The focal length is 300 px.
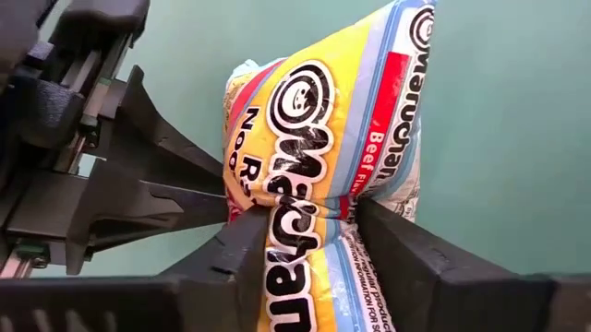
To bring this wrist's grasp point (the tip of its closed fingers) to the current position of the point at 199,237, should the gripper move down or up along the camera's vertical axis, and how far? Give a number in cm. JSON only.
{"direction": "down", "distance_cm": 2.7}

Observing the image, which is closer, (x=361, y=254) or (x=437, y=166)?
(x=361, y=254)

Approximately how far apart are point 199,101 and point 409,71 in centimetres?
15.0

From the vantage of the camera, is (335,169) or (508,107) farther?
(508,107)

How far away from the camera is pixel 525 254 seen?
3.84 inches

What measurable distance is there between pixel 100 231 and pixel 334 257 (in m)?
0.100

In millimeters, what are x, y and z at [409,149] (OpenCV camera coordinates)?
(33, -4, 85)

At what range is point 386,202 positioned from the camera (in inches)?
3.71

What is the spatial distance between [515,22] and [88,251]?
0.186 metres

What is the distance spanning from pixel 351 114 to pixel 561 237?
0.079 metres

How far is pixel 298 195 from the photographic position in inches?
3.31

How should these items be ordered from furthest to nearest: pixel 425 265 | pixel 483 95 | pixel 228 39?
pixel 228 39 > pixel 483 95 > pixel 425 265

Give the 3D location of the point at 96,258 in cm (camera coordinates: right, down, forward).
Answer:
(-16.7, 7.9, 25.2)

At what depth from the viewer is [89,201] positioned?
110 mm

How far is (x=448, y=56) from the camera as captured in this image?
4.52 inches

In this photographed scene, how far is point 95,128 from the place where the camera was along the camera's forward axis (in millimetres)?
121

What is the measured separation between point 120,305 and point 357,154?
62mm

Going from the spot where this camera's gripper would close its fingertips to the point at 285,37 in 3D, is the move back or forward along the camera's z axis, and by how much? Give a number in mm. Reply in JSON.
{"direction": "forward", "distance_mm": 53}

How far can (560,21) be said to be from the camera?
97 mm

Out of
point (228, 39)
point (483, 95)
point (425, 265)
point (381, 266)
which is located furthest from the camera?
point (228, 39)

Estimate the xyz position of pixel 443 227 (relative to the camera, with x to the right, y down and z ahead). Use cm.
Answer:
(5.6, 2.3, 11.1)

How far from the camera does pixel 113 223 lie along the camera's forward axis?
0.399ft

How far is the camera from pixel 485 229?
104 mm

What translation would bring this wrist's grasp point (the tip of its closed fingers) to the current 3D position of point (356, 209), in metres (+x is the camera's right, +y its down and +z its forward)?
(0.010, -0.004, -0.008)

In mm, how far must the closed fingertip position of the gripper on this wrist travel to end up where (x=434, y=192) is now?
44

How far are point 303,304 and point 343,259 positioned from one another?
0.015 meters

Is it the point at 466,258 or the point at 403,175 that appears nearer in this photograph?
the point at 466,258
